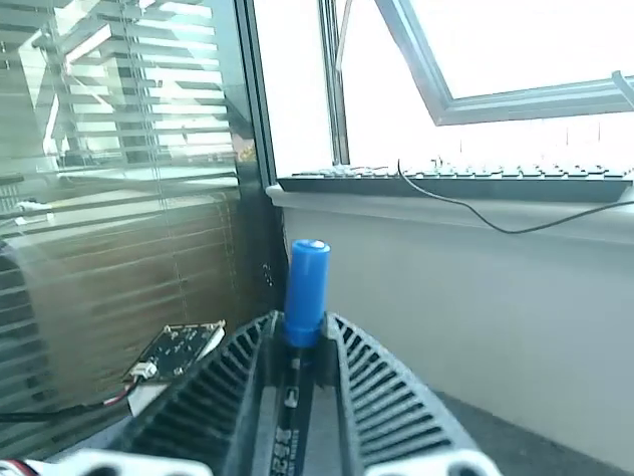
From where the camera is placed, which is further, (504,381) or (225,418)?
(504,381)

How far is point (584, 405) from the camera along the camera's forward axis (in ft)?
1.54

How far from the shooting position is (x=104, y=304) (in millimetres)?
693

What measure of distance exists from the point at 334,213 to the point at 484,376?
0.31 m

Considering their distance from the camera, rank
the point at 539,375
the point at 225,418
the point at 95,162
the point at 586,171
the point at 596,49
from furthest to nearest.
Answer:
the point at 596,49
the point at 95,162
the point at 539,375
the point at 586,171
the point at 225,418

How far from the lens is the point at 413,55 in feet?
3.17

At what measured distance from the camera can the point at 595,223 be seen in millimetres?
393

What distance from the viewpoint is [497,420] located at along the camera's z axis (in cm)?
54.5

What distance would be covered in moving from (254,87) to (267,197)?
0.612 feet

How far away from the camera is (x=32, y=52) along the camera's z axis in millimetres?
611

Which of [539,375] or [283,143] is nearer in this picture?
[539,375]

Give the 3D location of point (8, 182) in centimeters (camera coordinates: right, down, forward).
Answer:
(-40.8, -7.4, 61.0)

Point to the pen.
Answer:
(304,289)

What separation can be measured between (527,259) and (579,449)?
216 millimetres

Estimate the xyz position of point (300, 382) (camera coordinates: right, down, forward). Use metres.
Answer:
(-0.005, 0.040, 0.126)

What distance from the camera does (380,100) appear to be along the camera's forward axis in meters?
0.95

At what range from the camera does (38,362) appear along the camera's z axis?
64.9 cm

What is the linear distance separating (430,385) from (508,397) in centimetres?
11.6
